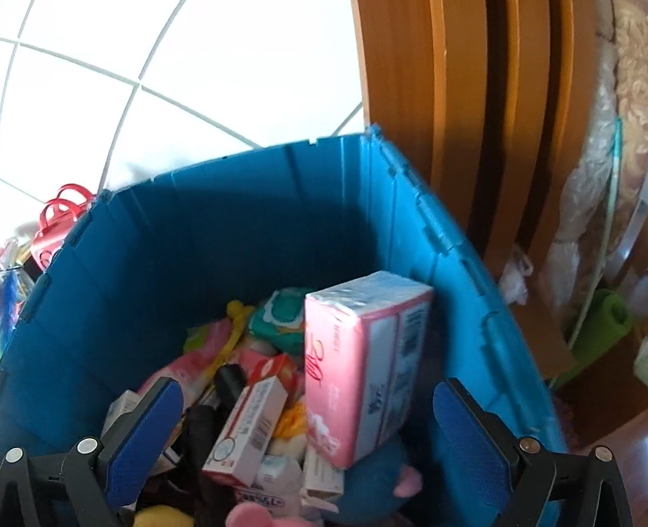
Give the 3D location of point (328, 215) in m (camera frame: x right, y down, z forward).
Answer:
(0.006, -0.068, 0.429)

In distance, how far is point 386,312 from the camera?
0.157 meters

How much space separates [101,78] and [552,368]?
120.7 centimetres

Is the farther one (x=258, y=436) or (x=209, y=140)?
(x=209, y=140)

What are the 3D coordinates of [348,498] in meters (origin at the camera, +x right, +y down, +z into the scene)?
(0.019, 0.157, 0.161)

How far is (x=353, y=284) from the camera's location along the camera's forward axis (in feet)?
0.616

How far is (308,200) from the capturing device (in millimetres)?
414

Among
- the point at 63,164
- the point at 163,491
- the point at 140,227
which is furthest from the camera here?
the point at 63,164

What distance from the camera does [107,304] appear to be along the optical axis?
1.020 feet

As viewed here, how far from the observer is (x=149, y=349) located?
37.6 centimetres

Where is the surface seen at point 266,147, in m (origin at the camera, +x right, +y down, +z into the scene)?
(-0.072, -0.150, 0.369)

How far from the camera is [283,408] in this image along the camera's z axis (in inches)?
9.77

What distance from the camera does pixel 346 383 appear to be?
0.157 meters

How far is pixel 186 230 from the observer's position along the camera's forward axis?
0.418m

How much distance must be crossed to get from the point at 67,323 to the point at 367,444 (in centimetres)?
31.6

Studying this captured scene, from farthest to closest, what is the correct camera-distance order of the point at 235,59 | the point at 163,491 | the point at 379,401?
the point at 235,59 > the point at 163,491 > the point at 379,401

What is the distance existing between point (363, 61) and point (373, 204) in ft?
0.842

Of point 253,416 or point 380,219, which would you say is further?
point 380,219

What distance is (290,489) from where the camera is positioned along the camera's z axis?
0.171m

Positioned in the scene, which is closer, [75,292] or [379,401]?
[379,401]

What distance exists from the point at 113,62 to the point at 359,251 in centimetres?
62.1

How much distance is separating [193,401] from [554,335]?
82.2 centimetres

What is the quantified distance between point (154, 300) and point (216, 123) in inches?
14.60
